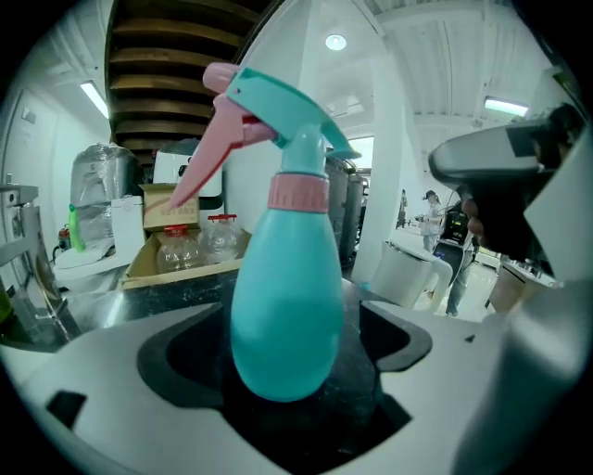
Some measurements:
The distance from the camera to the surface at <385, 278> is 313 mm.
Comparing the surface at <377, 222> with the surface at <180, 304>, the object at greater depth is the surface at <377, 222>.
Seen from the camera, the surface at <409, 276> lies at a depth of 268 mm.
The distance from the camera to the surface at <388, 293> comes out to 303 mm.
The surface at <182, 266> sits 570 mm from the camera.
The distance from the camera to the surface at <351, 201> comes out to 1306 mm.
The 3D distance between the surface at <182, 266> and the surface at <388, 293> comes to 839 mm.
